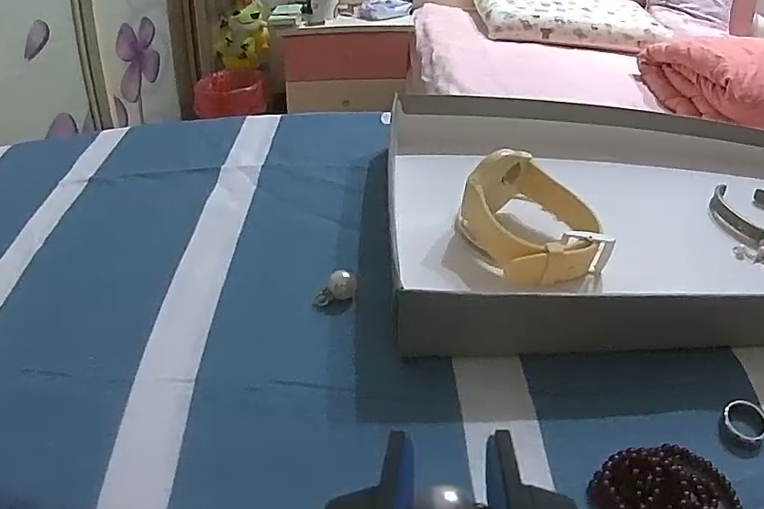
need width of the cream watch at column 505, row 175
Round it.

7cm

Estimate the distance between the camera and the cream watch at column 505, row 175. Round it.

28cm

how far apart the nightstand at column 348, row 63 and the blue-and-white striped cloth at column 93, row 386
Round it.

182cm

